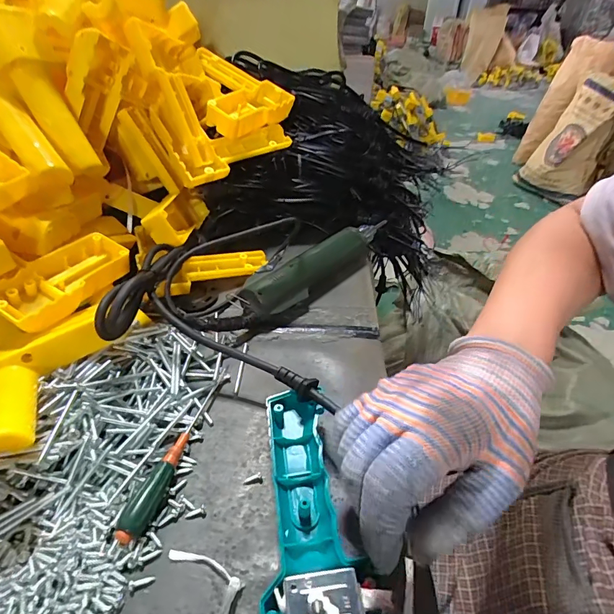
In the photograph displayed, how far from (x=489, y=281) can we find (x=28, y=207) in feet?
3.50

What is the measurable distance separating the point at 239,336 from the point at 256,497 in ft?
0.53

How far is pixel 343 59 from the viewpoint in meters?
0.61

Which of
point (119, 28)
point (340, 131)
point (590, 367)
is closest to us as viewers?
point (119, 28)

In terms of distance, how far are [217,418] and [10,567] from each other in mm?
147

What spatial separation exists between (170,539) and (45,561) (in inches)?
2.68

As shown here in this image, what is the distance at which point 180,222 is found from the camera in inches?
18.44

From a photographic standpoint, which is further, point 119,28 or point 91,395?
point 119,28

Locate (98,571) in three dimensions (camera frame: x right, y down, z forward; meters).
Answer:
(-0.123, 0.156, 0.230)

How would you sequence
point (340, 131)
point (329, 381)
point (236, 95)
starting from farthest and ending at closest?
point (340, 131) > point (236, 95) > point (329, 381)

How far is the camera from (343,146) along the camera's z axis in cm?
57.8

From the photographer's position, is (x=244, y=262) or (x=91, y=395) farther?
(x=244, y=262)

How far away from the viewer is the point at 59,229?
370 millimetres

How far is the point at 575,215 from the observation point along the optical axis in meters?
0.32

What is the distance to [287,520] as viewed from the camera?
24.4cm

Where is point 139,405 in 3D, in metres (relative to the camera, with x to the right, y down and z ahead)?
(-0.133, 0.079, 0.312)

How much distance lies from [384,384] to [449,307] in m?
0.86

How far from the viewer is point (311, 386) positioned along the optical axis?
0.954 feet

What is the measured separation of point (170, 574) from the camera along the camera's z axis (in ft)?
0.77

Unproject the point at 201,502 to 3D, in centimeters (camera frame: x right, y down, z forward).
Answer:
(-7.2, 13.3, 26.7)

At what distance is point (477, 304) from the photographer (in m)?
1.03

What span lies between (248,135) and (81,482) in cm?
39.7

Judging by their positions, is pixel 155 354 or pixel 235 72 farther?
pixel 235 72
